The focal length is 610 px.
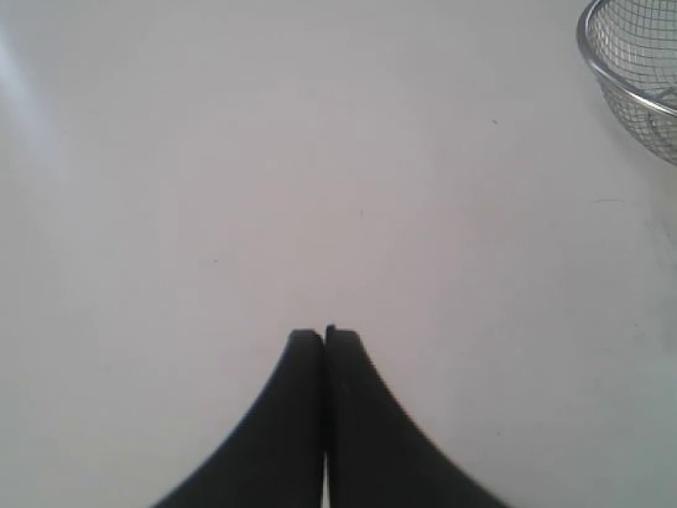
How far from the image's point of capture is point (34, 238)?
1.102ft

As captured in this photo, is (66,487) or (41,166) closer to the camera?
(66,487)

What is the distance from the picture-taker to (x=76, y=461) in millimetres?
240

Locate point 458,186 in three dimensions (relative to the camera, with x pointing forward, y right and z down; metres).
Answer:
(0.349, 0.068, -0.039)

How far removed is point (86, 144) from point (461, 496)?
1.284ft

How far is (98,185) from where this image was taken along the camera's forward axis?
36.6cm

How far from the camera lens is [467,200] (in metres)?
0.34

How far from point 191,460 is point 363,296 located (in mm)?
103

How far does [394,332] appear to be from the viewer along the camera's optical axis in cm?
27.5

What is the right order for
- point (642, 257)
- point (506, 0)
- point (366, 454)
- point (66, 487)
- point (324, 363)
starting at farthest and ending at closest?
1. point (506, 0)
2. point (642, 257)
3. point (66, 487)
4. point (324, 363)
5. point (366, 454)

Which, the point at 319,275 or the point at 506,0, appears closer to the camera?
the point at 319,275

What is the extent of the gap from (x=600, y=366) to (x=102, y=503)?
200mm

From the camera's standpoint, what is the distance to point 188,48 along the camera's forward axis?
1.637ft

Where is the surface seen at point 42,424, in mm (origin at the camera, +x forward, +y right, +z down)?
(253, -121, 69)

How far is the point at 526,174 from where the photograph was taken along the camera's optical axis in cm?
34.8

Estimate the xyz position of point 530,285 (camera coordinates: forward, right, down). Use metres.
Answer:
(0.288, 0.088, 0.014)

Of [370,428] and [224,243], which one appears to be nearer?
[370,428]

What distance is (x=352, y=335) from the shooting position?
281 mm

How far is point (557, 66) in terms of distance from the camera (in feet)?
1.41

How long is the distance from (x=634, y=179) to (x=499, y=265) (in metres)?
0.10

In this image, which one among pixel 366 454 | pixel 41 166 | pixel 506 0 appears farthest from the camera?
pixel 506 0

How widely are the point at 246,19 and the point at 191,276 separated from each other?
1.050 feet

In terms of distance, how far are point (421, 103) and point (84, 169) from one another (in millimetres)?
225
